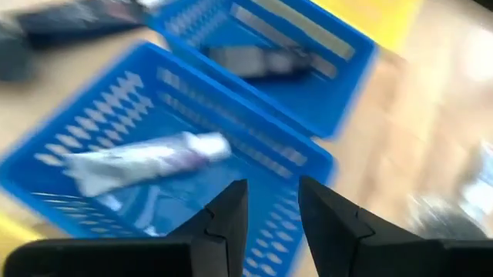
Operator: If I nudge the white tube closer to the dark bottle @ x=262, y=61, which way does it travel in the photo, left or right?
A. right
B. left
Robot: A
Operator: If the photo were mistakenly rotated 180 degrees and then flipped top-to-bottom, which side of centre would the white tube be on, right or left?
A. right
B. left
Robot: A
